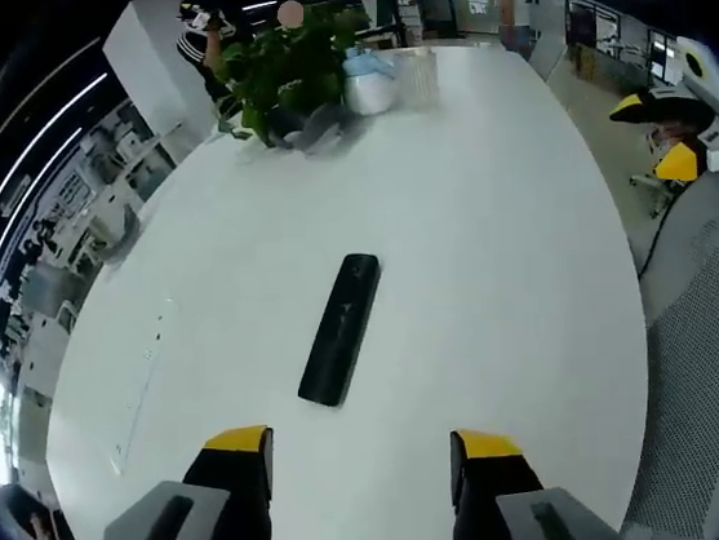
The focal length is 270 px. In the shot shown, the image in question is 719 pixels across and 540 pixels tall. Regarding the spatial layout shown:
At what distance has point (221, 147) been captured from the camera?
2.269 feet

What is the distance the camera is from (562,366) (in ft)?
0.577

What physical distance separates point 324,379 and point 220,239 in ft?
0.996

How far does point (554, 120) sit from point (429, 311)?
19.88 inches

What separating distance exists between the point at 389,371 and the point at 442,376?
45 mm

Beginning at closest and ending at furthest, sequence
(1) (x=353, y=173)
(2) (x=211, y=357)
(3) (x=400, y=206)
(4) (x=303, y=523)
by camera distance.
(4) (x=303, y=523)
(2) (x=211, y=357)
(3) (x=400, y=206)
(1) (x=353, y=173)

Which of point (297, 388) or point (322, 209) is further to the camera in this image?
point (322, 209)

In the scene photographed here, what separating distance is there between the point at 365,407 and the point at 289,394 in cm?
7.4

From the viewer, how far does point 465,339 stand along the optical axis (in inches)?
8.53

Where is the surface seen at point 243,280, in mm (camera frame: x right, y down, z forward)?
(-149, 12, 328)

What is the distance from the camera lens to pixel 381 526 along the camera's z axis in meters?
0.141

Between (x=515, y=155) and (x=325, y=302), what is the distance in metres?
0.349

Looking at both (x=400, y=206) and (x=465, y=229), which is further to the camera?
(x=400, y=206)

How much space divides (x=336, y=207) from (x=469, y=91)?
48.8 centimetres

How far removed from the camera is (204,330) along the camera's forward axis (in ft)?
0.984

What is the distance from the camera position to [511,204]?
288mm

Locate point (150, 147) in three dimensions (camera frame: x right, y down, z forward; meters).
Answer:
(-1.988, -1.222, 1.840)

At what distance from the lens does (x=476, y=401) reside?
0.184 m

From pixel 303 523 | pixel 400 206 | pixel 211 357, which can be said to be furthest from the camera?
pixel 400 206

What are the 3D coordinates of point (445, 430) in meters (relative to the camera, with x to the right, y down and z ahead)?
(0.068, 0.124, 0.178)

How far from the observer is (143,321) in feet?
1.156

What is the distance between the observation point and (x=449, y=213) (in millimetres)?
302

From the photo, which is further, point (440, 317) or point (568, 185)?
point (568, 185)
